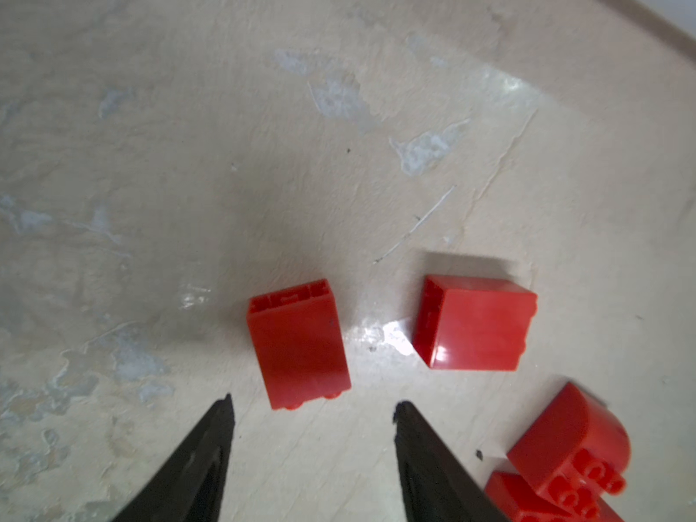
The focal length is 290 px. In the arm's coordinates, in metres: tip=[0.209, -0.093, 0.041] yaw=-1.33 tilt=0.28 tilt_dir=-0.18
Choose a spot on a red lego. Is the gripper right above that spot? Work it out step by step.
Red lego: pixel (298, 343)
Where the gripper would land: (308, 388)
Gap right in the image ≈ -0.003 m
Gap up in the image ≈ 0.018 m
Image right, in the arm's axes = (cos(yaw), sin(yaw)) = (cos(-1.33), sin(-1.33)) = (0.238, -0.971)
Image up, in the arm's axes = (-sin(yaw), cos(yaw)) = (0.971, 0.238)
Move = gap right * image right + gap up * image up = -0.003 * (0.238, -0.971) + 0.018 * (0.971, 0.238) = (0.017, 0.007) m
Target = tip + move = (0.209, -0.093) + (0.017, 0.007) = (0.226, -0.086) m
Length of the move = sqrt(0.017^2 + 0.007^2) = 0.018 m
Lined up (within 0.02 m)? 0.018 < 0.02, so yes
